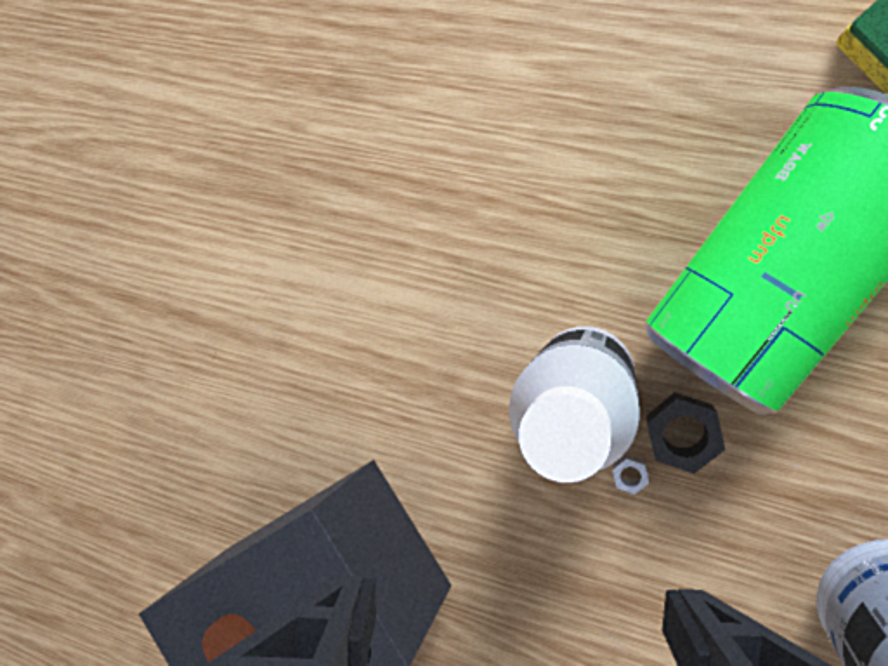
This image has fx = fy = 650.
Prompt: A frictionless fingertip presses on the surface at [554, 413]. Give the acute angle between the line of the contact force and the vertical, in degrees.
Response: around 0 deg

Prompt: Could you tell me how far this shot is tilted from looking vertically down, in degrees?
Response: around 17 deg

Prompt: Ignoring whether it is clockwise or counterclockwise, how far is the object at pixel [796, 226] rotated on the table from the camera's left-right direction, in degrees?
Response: around 57 deg

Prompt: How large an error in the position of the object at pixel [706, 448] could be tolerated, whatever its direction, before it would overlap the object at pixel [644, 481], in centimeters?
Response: around 0.7 cm

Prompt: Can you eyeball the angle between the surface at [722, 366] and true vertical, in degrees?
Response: around 86 deg

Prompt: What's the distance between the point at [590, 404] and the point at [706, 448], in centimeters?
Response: around 12.4 cm

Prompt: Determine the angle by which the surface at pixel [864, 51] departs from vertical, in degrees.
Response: around 2 deg

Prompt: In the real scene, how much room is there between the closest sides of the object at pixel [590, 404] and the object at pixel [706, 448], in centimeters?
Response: around 1.2 cm

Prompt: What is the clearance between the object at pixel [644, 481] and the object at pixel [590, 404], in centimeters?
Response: around 2.1 cm

